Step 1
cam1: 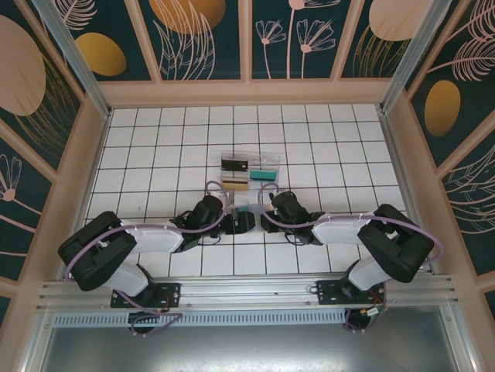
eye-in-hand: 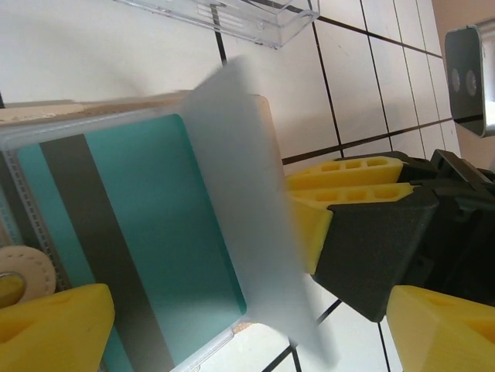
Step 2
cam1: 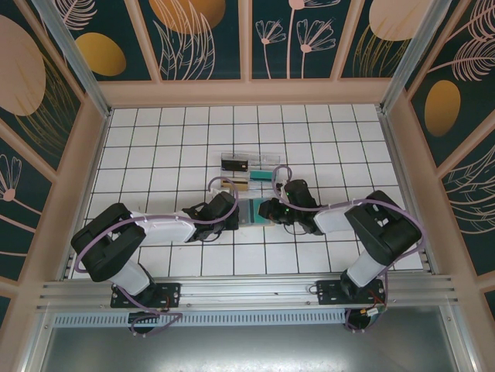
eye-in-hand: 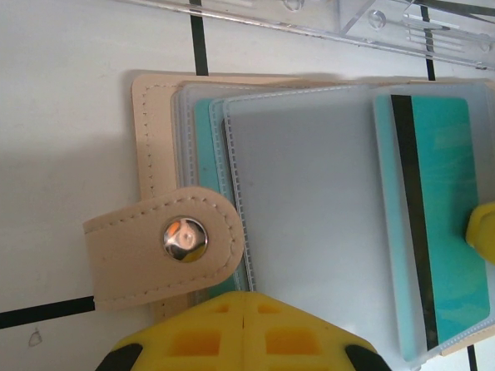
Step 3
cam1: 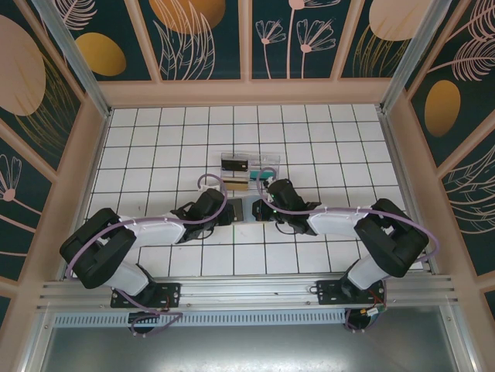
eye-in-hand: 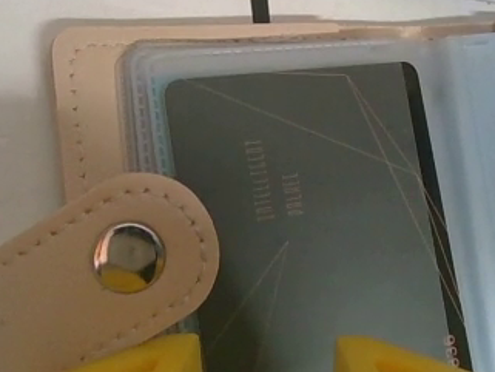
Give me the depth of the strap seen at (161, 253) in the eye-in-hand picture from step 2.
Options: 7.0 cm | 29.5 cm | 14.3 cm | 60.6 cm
7.0 cm
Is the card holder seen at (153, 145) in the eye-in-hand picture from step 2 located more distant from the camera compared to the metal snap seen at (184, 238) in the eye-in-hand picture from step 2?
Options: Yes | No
Yes
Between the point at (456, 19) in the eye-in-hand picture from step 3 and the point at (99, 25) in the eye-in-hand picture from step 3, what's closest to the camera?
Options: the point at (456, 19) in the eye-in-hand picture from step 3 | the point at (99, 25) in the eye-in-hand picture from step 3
the point at (99, 25) in the eye-in-hand picture from step 3
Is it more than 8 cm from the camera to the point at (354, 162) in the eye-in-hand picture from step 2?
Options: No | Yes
Yes
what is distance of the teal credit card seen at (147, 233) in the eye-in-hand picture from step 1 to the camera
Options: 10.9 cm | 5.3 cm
10.9 cm
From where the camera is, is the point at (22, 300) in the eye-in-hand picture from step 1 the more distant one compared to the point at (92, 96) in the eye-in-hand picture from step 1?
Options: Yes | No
No
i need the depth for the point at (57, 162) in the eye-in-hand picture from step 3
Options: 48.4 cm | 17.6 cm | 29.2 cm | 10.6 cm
10.6 cm
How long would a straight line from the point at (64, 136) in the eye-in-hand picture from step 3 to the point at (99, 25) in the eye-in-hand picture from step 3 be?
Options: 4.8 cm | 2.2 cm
2.2 cm
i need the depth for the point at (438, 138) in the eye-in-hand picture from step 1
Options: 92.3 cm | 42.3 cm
42.3 cm
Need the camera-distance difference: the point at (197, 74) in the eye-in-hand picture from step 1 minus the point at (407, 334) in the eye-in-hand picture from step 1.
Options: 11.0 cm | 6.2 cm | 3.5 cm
6.2 cm
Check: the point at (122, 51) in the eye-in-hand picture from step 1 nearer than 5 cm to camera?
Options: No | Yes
No
